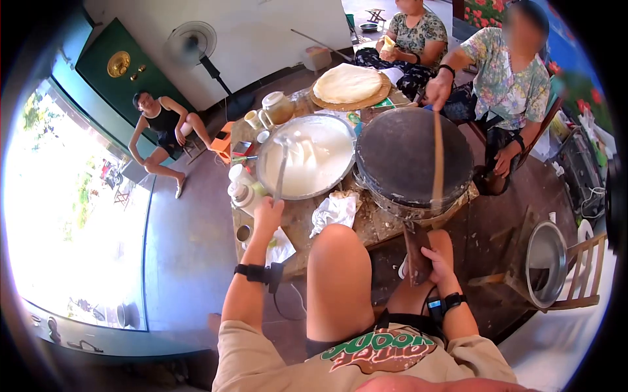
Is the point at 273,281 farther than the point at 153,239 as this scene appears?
No

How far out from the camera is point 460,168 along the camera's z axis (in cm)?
48.0

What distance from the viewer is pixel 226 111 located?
80.22 inches

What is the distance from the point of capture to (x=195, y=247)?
168.8 cm

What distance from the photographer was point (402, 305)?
0.46 metres

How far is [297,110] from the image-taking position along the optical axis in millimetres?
949

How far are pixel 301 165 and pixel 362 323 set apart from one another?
54.6 centimetres

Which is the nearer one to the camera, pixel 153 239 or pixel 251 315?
pixel 251 315

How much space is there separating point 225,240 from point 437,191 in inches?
68.35

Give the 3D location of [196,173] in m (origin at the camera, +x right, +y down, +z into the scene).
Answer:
(-1.325, -0.336, 1.925)

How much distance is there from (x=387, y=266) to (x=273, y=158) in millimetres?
744

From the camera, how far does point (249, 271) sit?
380 mm

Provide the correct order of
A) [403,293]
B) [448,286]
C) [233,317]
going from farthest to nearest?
1. [403,293]
2. [448,286]
3. [233,317]

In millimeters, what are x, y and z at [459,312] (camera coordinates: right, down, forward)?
(333, 251, 329)

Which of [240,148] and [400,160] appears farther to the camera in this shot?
[240,148]

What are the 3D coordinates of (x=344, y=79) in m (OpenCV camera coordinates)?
(0.149, -0.660, 0.906)

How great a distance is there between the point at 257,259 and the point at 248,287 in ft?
0.22

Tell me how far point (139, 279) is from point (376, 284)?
9.467 ft

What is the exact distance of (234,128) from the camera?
1077 millimetres

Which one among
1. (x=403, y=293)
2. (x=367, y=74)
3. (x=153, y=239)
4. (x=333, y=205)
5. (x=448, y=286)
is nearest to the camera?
(x=448, y=286)

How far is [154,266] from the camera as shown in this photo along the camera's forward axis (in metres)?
1.71

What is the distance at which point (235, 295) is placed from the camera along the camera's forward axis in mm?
344

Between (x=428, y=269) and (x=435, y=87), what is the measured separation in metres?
0.53
